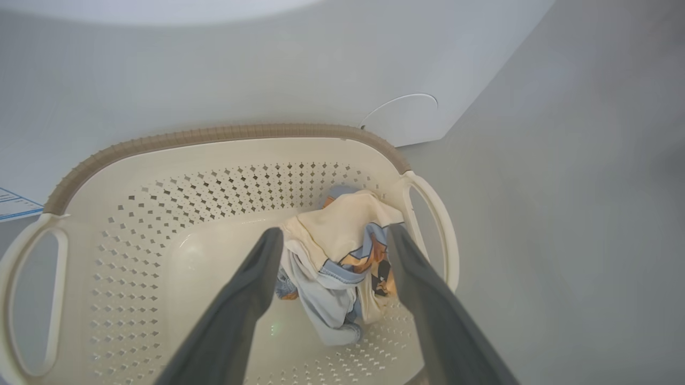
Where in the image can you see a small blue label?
(13, 205)

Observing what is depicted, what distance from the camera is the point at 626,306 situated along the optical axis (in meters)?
0.352

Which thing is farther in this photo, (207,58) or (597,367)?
(597,367)

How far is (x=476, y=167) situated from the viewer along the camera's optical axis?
1.345ft

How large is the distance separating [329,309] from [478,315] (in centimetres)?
20.4

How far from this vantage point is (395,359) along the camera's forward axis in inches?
8.31

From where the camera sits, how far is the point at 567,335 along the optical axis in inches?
12.88

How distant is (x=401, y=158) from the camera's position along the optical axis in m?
0.238

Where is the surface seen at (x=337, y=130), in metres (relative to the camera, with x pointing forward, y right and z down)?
(0.246, -0.003, -0.052)

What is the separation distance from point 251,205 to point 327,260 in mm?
128

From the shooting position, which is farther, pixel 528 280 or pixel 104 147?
pixel 528 280

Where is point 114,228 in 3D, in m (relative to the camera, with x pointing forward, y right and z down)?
(0.223, -0.198, 0.037)

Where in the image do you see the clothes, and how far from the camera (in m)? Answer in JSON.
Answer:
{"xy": [326, 300], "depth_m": 0.245}

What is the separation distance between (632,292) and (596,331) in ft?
0.323

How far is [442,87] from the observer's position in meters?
0.285

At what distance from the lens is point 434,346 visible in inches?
2.56

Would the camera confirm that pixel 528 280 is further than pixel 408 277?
Yes

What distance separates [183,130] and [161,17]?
100 millimetres

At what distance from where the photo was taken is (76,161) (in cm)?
21.7
